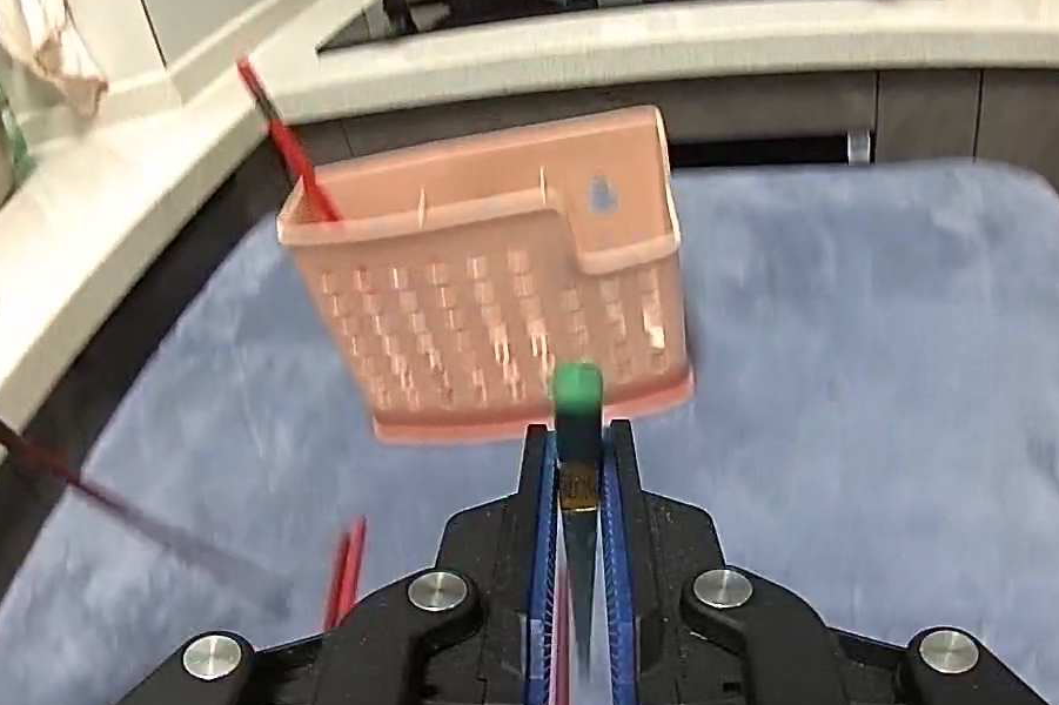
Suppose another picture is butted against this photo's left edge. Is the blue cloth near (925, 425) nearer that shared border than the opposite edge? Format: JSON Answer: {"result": "no"}
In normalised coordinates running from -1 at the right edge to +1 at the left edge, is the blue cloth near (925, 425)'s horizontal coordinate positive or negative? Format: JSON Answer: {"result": "negative"}
